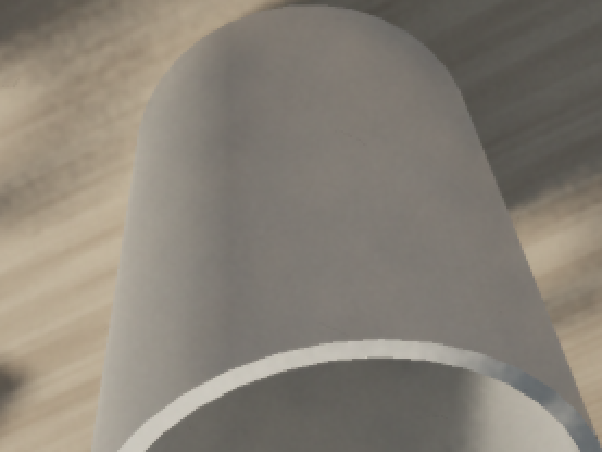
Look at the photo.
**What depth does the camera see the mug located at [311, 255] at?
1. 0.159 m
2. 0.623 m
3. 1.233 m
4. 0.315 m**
1

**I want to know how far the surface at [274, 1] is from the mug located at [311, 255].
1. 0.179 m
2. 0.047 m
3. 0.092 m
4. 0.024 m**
3

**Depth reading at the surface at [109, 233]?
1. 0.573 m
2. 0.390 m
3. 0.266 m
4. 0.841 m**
3

